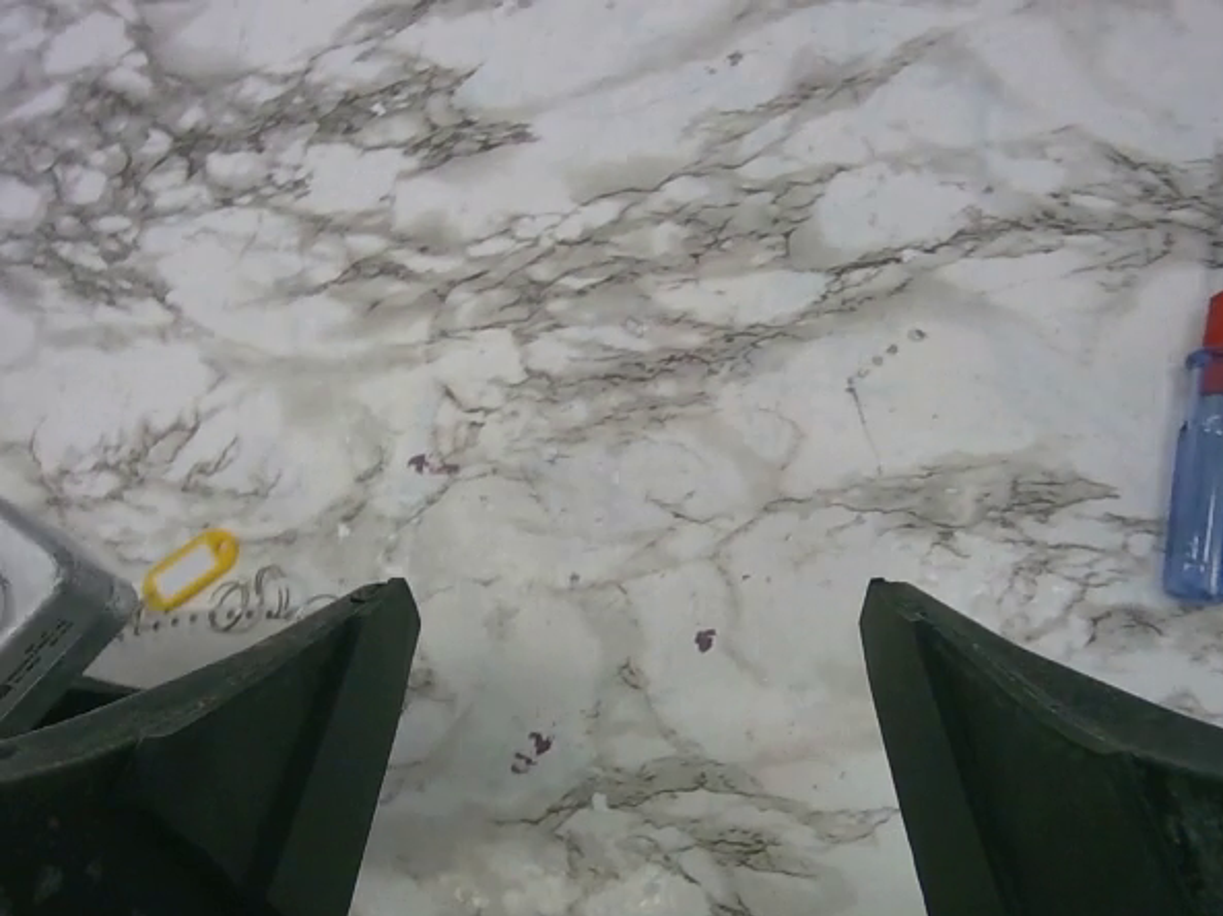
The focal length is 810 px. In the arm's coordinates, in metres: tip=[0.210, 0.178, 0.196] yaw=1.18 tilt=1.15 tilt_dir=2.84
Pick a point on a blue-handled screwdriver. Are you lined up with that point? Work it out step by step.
Blue-handled screwdriver: pixel (1207, 500)
Going straight down, the gripper lands at: (742, 670)
Error right in the picture: about 0.173 m
Error up in the picture: about 0.055 m
Picture right, in the arm's axes = (cos(yaw), sin(yaw)) = (cos(1.18), sin(1.18)) = (0.381, 0.925)
Picture up, in the arm's axes = (-sin(yaw), cos(yaw)) = (-0.925, 0.381)
Move = error right * picture right + error up * picture up = 0.173 * (0.381, 0.925) + 0.055 * (-0.925, 0.381) = (0.015, 0.181) m
Target = tip + move = (0.210, 0.178) + (0.015, 0.181) = (0.225, 0.359) m
Distance to move = sqrt(0.015^2 + 0.181^2) = 0.182 m
Lined up (within 0.02 m)? 0.182 >= 0.02, so no
